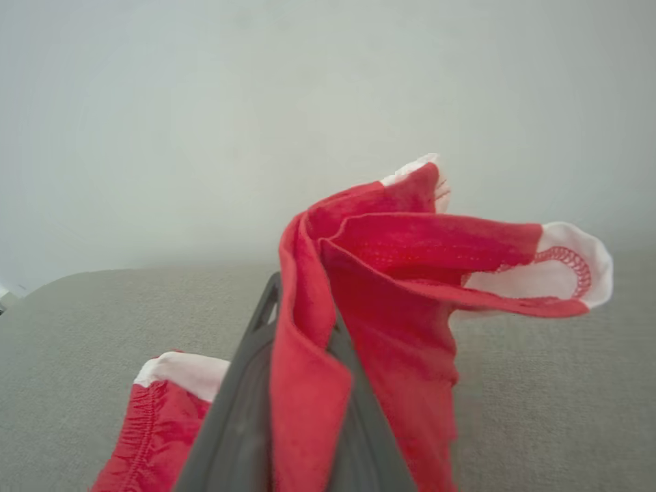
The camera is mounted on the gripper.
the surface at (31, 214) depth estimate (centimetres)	56.6
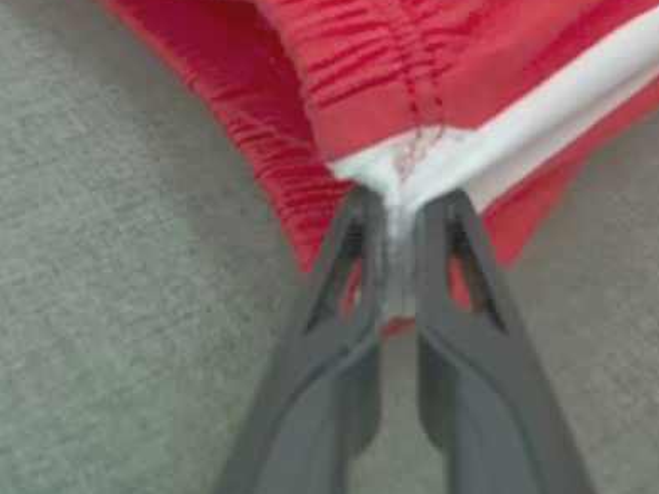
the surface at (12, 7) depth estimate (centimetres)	15.1
